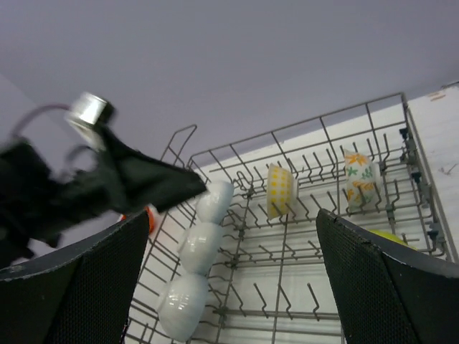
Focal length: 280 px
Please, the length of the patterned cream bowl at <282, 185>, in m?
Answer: around 0.095 metres
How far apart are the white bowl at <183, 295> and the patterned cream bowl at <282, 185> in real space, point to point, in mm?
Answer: Estimated: 271 millimetres.
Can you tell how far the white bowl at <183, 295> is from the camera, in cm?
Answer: Estimated at 48.5 centimetres.
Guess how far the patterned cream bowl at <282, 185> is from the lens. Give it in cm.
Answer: 55.5 centimetres, roughly.
